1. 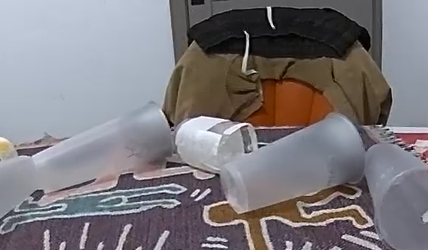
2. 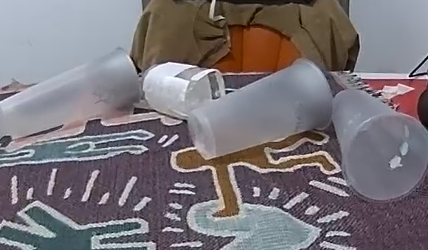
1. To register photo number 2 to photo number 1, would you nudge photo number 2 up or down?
Down
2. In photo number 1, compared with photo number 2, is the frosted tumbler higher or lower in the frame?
Lower
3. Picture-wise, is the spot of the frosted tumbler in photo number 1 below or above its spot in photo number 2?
Below
